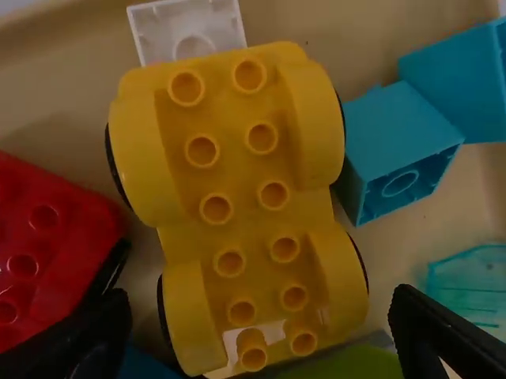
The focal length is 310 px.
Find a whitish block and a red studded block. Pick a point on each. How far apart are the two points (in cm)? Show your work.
Whitish block: at (186, 31), depth ≈ 9.2 cm
Red studded block: at (47, 245), depth ≈ 9.0 cm
Gap in the image plane ≈ 7.6 cm
Depth gap = 9.2 - 9.0 = 0.2 cm
Straight-line distance = sqrt(gap in the image plane^2 + depth gap^2) = sqrt(7.6^2 + 0.2^2) = 7.6 cm
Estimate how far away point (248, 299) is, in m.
0.090
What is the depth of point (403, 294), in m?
0.087
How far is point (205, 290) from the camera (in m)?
0.090
